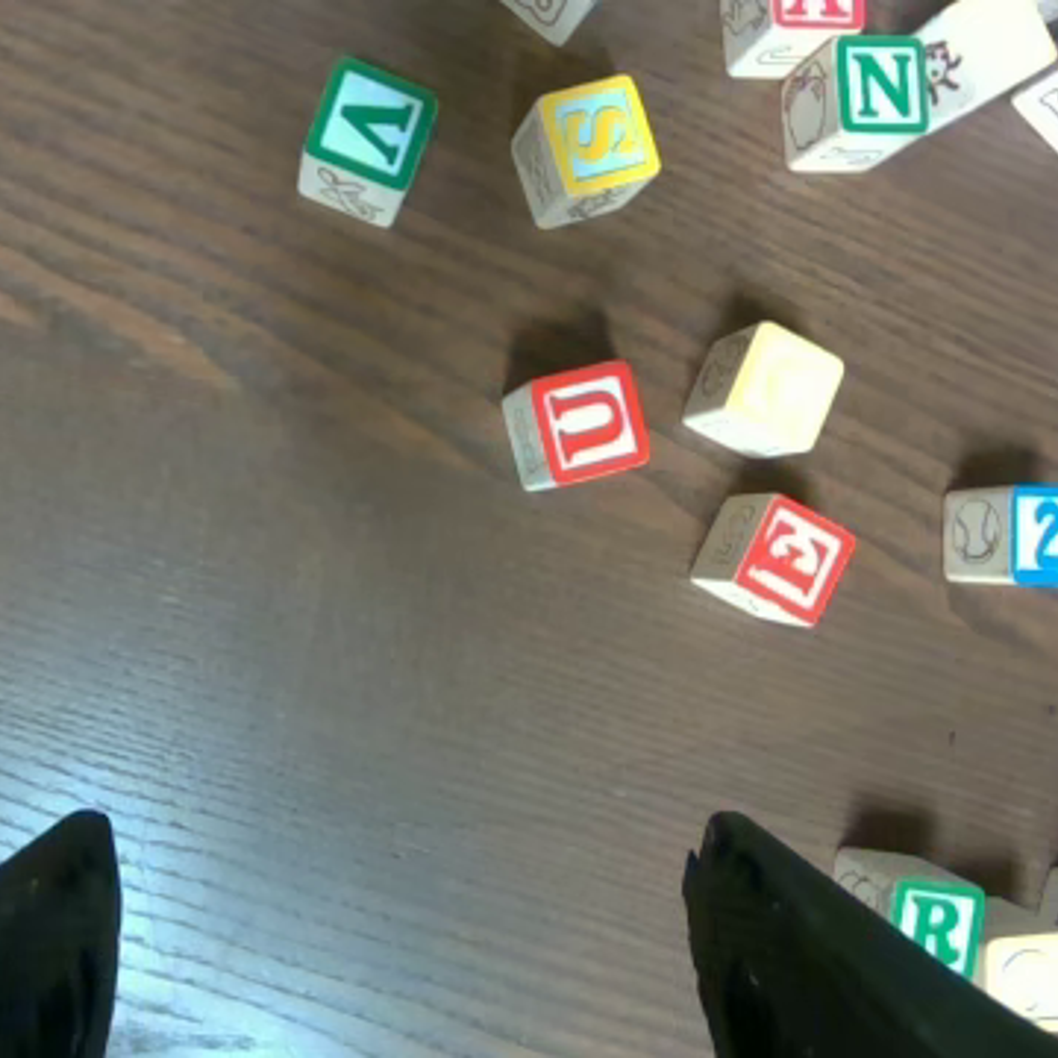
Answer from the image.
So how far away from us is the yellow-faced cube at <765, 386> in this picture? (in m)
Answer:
0.275 m
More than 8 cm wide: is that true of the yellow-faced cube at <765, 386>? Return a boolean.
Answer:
false
